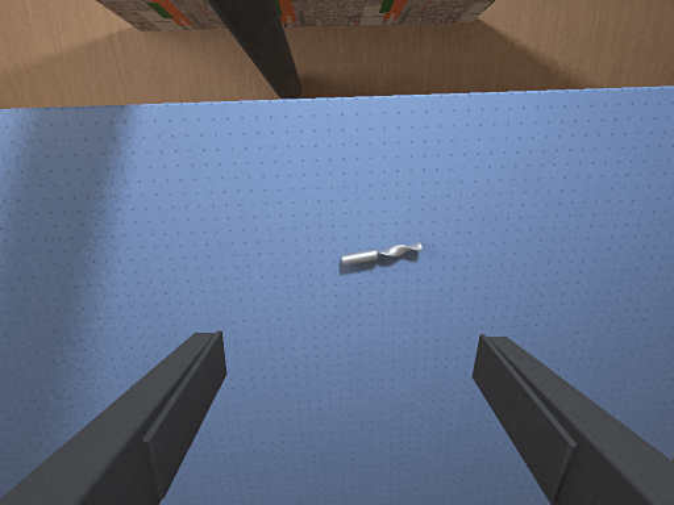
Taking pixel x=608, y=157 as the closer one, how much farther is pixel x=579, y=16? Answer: ~27.1 in.
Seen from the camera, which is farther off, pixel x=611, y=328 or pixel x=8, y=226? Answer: Pixel x=611, y=328.
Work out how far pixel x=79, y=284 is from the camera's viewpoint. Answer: ~12.7 in.
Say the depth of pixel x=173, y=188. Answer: ~11.7 in.
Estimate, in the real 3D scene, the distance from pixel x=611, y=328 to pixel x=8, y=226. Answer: ~27.1 in.
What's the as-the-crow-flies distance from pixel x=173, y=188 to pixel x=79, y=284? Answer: ~6.1 in.
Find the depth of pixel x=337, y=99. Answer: ~11.0 in.
